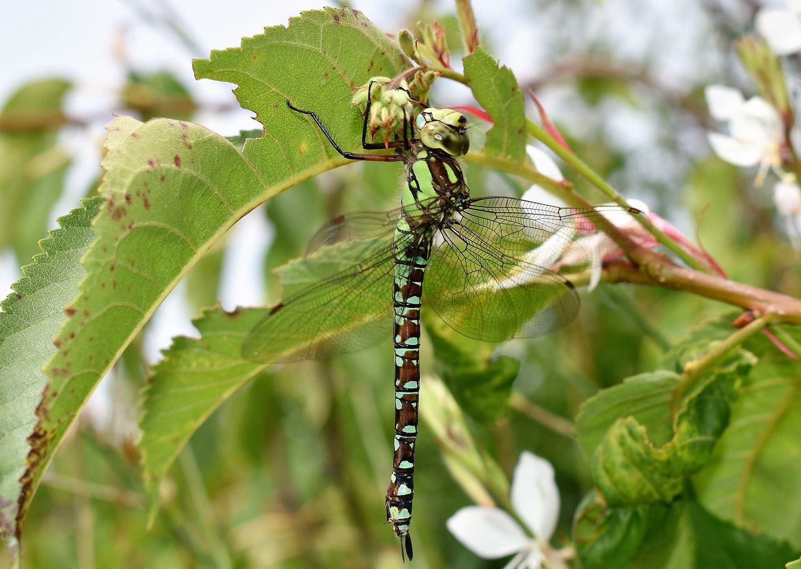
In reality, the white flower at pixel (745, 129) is 2.0 cm wide.
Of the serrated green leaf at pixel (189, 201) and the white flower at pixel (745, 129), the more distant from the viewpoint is the white flower.
